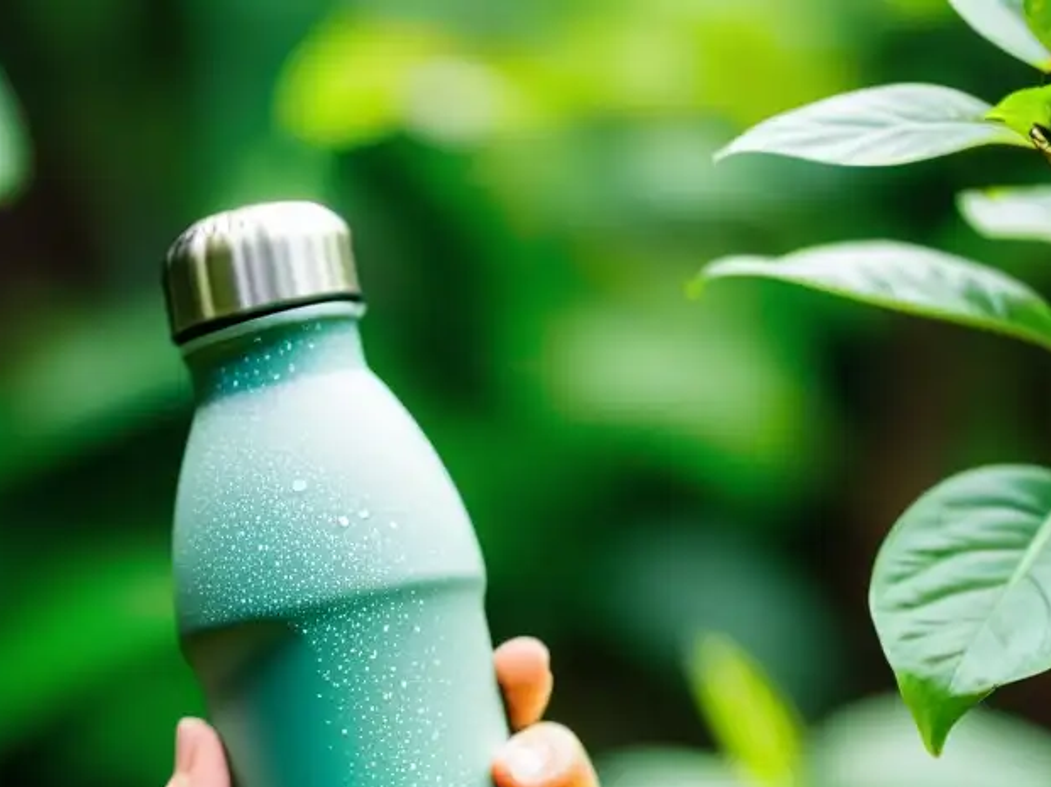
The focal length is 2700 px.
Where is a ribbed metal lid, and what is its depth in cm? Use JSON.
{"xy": [258, 264], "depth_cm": 70.4}
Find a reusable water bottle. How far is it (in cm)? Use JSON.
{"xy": [352, 689], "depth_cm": 69.8}
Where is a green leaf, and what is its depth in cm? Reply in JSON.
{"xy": [919, 288], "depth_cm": 69.4}
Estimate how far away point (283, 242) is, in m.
0.71
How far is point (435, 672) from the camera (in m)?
0.71
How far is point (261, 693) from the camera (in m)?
0.71
